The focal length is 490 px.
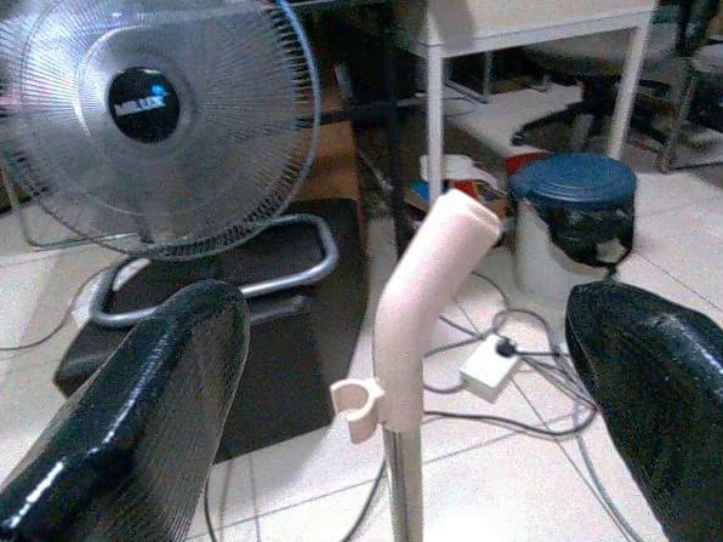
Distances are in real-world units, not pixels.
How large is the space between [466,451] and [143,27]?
833 millimetres

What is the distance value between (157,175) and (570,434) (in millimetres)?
821

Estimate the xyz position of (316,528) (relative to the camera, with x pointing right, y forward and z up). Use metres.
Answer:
(-0.073, 0.802, -0.416)

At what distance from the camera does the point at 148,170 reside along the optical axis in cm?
68.3

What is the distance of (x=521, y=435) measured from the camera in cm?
89.7

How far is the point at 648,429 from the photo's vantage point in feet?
0.25

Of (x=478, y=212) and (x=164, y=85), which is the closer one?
(x=478, y=212)

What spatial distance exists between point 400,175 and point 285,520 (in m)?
0.73

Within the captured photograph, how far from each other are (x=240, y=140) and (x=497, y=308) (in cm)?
73.1

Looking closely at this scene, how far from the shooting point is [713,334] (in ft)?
0.22

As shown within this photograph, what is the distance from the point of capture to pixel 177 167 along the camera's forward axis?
2.257 feet

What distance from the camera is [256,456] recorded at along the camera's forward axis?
91.2cm

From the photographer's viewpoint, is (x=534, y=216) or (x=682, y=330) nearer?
(x=682, y=330)

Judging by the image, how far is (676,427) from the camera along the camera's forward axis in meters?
0.07

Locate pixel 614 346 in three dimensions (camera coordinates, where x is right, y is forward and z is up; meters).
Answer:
(0.042, 0.081, -0.012)

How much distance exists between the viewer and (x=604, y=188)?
3.222 ft

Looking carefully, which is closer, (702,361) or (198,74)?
(702,361)
